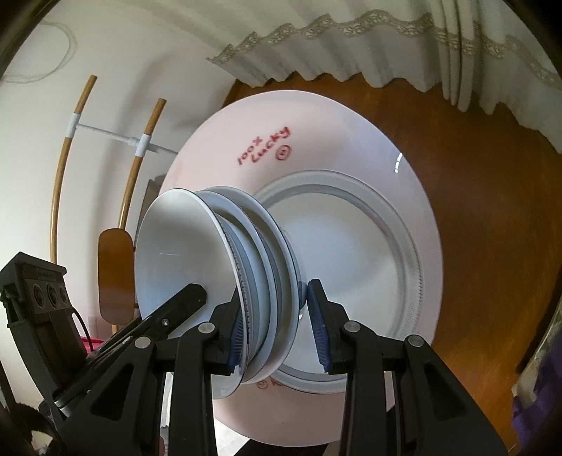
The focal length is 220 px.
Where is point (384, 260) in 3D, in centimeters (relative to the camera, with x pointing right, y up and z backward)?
(8.0, -2.2, -14.4)

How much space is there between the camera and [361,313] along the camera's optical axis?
153mm

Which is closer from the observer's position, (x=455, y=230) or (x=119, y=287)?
(x=455, y=230)

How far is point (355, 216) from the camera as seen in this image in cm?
16.2

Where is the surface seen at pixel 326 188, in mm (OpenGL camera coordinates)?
(42, 36, -177)

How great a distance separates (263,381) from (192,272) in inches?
8.09

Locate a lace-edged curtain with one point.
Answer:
[386,39]

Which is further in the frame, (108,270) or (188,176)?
(108,270)

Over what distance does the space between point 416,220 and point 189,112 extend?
1.668 metres

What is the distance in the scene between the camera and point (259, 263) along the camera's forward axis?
97 millimetres

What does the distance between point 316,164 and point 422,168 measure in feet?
2.416

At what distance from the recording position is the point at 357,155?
0.197 m

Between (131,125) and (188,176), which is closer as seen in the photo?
(188,176)

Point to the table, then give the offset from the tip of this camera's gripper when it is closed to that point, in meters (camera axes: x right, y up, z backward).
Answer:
(334, 133), offset (0.062, 0.143, -0.085)

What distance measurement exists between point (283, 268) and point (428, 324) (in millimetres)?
146

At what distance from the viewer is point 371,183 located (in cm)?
18.7

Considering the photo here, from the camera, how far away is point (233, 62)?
1.021m

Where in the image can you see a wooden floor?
(492, 210)

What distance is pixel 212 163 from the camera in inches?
13.53

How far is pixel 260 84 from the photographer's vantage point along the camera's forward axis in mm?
1244
